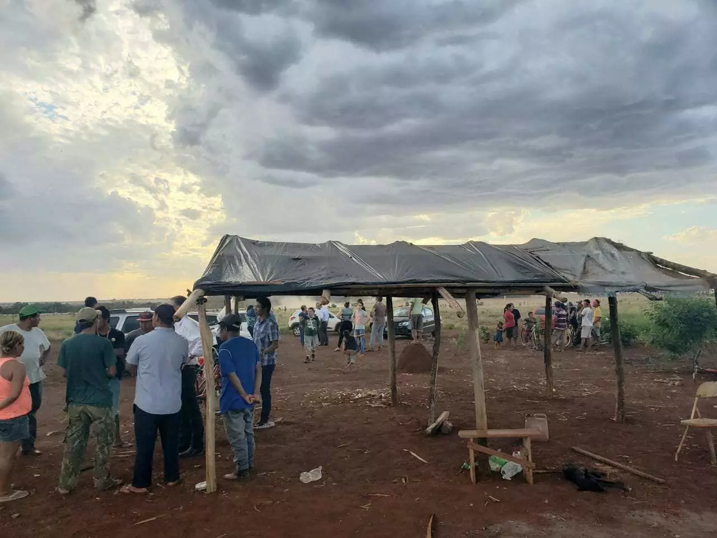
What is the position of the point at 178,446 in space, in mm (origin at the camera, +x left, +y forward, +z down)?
(2465, 6887, 2434)

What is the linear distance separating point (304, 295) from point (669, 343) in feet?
40.0

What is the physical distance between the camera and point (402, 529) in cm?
472

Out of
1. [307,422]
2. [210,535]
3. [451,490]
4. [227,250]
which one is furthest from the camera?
[307,422]

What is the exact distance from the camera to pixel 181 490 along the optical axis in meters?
5.64

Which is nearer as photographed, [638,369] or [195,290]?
[195,290]

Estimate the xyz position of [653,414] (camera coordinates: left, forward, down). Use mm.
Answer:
(-5346, 9094, 2645)

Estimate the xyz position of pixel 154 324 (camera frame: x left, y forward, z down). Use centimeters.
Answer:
(231, 570, 63)

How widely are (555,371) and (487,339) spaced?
318 inches

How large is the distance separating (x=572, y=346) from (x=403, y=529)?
55.2 ft

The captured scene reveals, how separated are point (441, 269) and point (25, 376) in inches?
200

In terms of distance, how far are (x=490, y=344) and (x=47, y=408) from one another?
16.5 metres

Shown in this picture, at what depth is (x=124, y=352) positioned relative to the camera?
7.08m

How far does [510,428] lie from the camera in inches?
327

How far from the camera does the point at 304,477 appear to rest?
6.11 m

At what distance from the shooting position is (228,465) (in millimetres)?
6520

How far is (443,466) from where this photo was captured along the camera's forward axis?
21.3 feet

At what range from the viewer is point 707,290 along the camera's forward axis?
23.5 ft

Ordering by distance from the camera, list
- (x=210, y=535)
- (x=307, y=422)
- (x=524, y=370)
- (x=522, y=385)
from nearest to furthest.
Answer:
(x=210, y=535)
(x=307, y=422)
(x=522, y=385)
(x=524, y=370)

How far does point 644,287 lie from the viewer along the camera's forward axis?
7215 mm

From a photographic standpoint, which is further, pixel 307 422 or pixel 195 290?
pixel 307 422

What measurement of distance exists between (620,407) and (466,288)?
385 centimetres

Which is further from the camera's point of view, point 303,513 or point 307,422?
point 307,422
